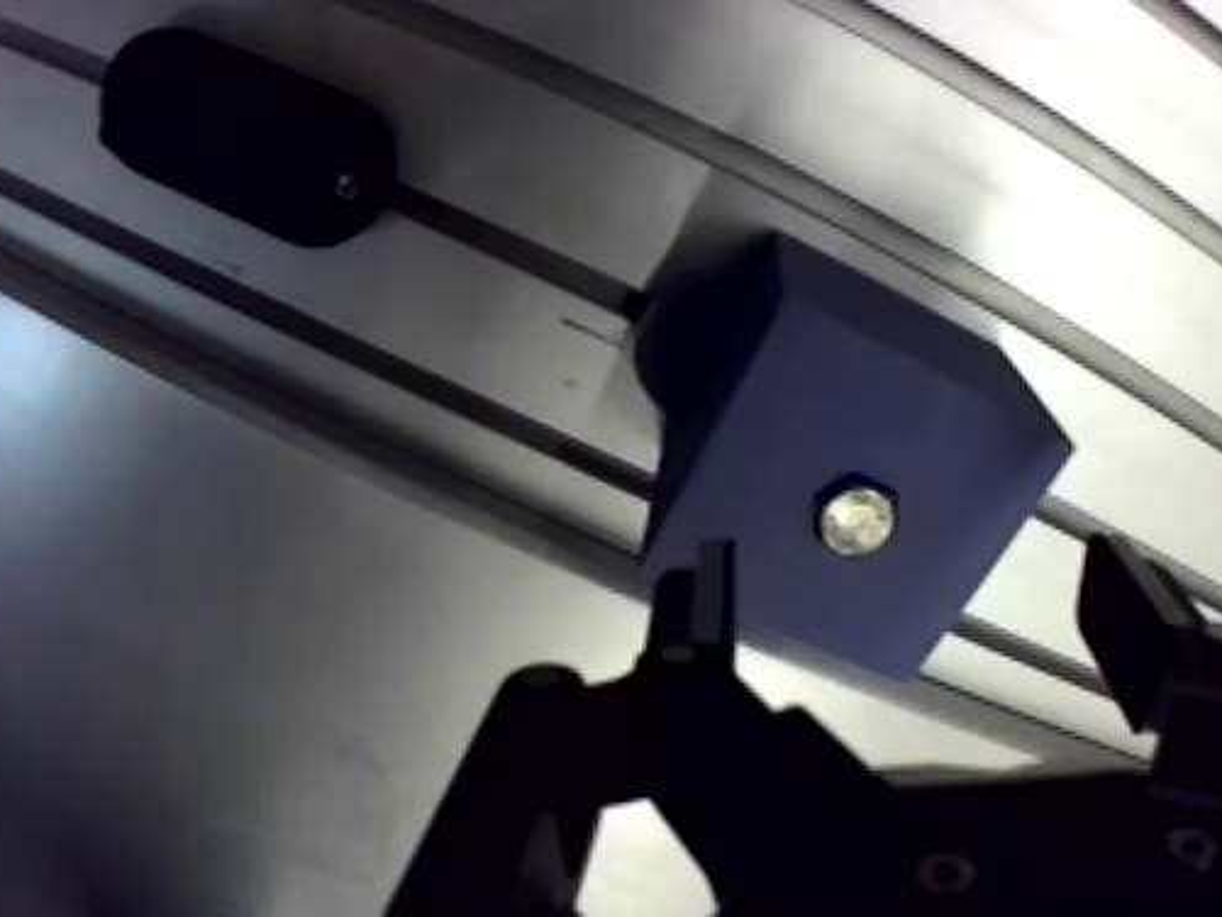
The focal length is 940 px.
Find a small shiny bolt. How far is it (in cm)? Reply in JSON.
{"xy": [859, 510], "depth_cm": 20.7}
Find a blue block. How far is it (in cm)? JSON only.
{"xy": [825, 386], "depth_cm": 19.5}
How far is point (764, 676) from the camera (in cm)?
30.3
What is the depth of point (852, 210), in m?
0.25
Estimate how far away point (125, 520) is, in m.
0.28
